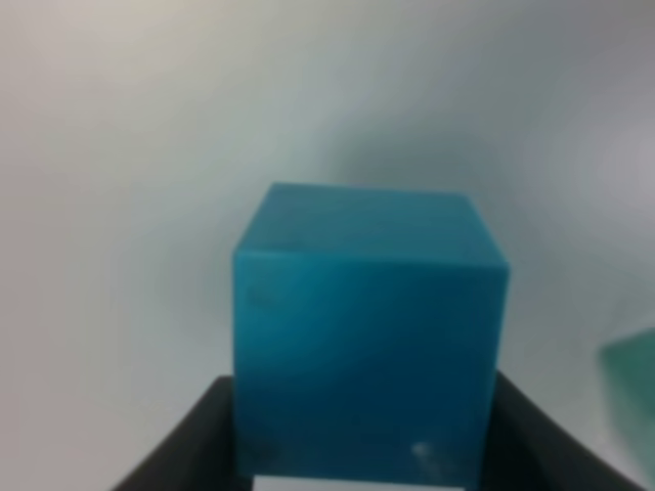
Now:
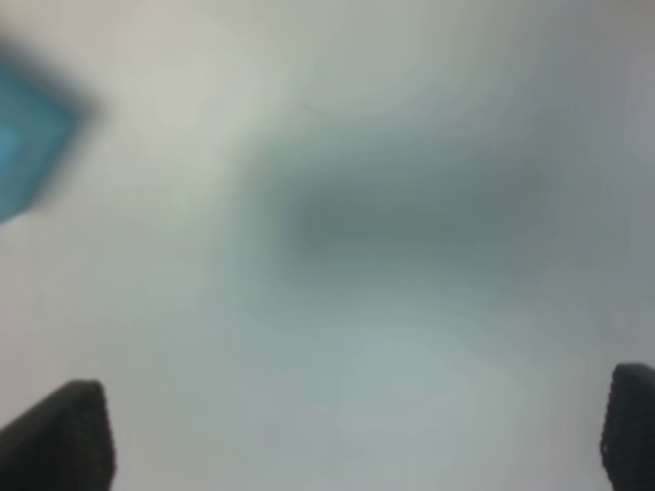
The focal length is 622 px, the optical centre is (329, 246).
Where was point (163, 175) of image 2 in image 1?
out of view
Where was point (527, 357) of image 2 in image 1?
[619, 102]
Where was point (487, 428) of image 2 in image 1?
[540, 176]
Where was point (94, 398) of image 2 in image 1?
on the gripper
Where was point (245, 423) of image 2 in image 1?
[275, 68]
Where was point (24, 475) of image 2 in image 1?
on the gripper
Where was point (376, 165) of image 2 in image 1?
out of view
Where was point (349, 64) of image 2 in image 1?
out of view
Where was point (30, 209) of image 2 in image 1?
out of view
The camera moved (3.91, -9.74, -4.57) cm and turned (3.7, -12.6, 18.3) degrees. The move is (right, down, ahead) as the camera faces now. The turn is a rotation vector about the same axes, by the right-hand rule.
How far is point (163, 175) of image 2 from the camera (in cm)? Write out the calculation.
Same point in image 1: out of view, so can't triangulate
Depth ≈ 18.9 cm
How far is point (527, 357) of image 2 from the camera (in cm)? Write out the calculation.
Same point in image 1: (619, 102)
Lens distortion: small
Corrected for the turn = (619, 102) rotated by (-3.7, 12.6, -18.3) degrees = (733, 12)
Shift in y = 12 − 357 = -345 px
Pixels from centre = 12 − 246 = -234 px
Depth = (focal length × move down − pixels from centre × move ahead) ÷ shift = (622 × (-9.74) − (-234) × (-4.57)) ÷ (-345) = (-6058.28 − 1069.38) ÷ (-345) = -7127.66 ÷ (-345) = 20.7 cm
